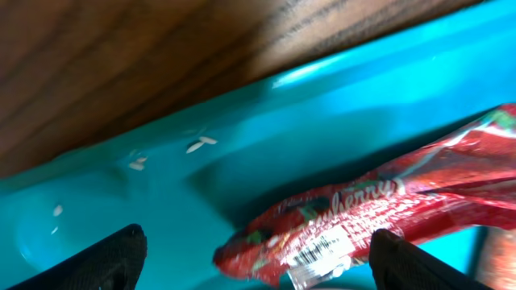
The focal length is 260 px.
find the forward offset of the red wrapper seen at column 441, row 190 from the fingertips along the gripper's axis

approx. 0.9 centimeters

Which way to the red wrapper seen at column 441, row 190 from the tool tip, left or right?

right

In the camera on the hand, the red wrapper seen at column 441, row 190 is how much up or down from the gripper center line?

up 1.5 centimeters

